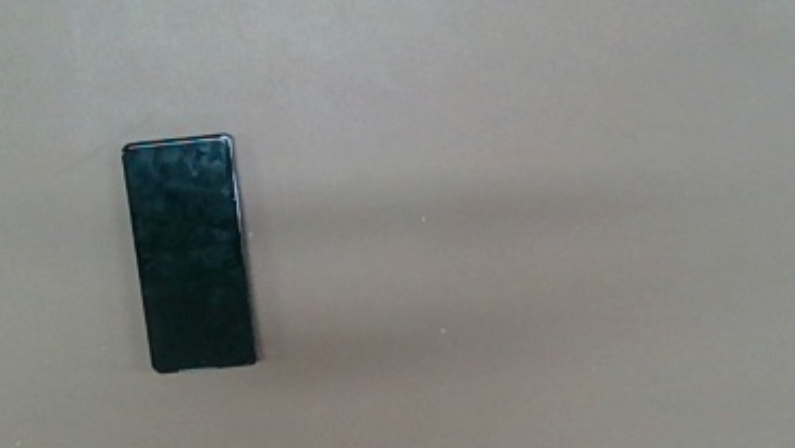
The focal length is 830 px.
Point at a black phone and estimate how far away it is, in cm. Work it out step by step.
Position in the image: (182, 178)
Edges: (176, 139), (203, 368)
Size in the image = sqrt((203 - 176)**2 + (368 - 139)**2) = 231 px
Actual size ~ 15.7 cm
Distance = focal length * actual size / size in the image = 830 * 15.7 / 231 = 56.4 cm
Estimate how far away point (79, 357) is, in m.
0.568
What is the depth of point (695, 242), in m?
0.580
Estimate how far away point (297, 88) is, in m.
0.548
